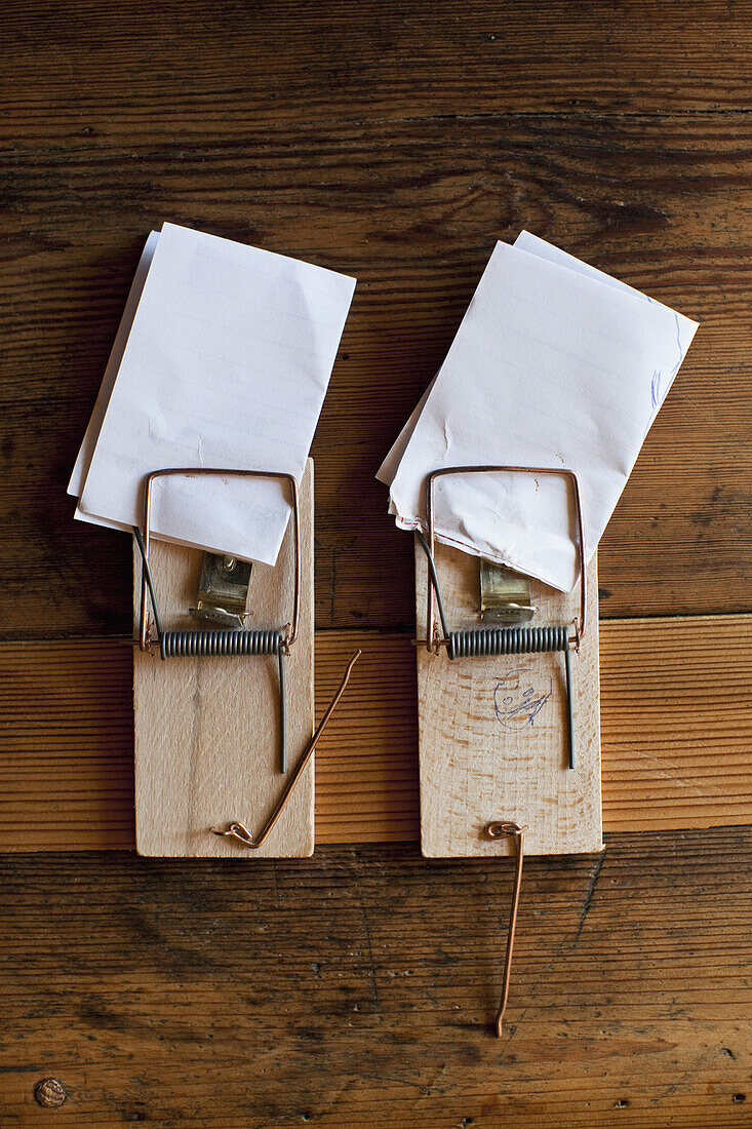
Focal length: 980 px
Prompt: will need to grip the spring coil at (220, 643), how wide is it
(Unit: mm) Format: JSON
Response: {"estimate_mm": 6}

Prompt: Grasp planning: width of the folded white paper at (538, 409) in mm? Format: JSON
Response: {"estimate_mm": 53}

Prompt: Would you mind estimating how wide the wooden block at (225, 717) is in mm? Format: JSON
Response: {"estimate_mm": 46}

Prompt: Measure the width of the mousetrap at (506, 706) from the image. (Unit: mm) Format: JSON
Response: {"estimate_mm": 45}

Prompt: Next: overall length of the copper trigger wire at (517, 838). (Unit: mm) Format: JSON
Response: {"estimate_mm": 55}

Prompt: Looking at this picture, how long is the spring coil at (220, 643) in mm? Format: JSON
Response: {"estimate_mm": 30}

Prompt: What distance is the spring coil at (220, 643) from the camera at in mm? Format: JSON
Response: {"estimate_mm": 236}

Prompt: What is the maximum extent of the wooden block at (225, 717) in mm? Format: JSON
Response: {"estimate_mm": 103}

